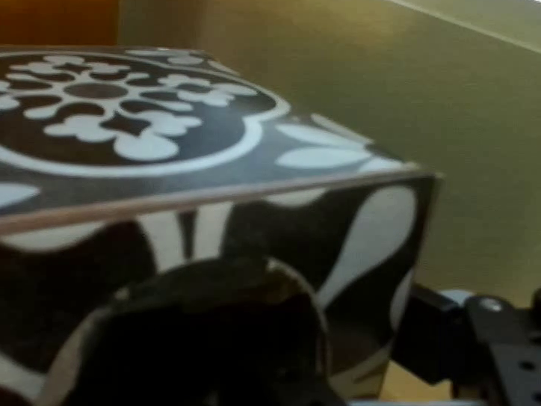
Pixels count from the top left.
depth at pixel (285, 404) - 8.8 centimeters.
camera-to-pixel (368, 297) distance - 11.2 centimeters.
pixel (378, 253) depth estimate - 10.8 centimeters.
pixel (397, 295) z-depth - 11.6 centimeters.
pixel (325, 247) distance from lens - 10.0 centimeters.
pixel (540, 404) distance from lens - 8.9 centimeters.
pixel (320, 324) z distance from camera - 10.7 centimeters.
